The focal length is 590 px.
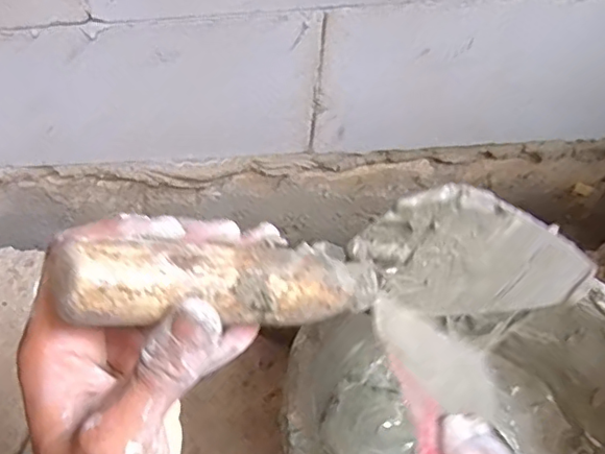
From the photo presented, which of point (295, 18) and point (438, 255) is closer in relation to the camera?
point (438, 255)

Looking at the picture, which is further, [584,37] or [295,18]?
[584,37]

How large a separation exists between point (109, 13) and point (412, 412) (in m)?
0.43

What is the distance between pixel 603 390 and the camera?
1.477 feet

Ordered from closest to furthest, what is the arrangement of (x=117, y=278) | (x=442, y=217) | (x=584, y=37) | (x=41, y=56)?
(x=117, y=278)
(x=442, y=217)
(x=41, y=56)
(x=584, y=37)

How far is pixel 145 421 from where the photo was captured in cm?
20.5

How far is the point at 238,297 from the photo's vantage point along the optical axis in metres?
0.23

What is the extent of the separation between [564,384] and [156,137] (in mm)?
468

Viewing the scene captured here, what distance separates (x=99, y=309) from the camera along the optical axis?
0.653ft

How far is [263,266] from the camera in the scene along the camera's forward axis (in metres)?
0.24

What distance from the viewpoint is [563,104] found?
27.70 inches

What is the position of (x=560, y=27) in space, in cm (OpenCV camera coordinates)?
(23.9, -18.8, 61.7)

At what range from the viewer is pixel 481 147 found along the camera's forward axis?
2.450ft

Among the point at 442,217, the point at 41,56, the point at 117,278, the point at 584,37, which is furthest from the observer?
the point at 584,37

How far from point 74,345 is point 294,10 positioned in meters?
0.42

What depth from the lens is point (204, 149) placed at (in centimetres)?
69.4

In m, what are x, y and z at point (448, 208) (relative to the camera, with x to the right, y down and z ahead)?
(0.068, -0.009, 0.303)

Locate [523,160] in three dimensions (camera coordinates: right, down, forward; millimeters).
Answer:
(260, -79, 773)

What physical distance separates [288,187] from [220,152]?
104 millimetres

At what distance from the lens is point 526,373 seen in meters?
0.51

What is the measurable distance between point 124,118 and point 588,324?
48.2 centimetres

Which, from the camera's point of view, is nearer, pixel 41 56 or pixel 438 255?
pixel 438 255

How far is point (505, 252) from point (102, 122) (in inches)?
18.58
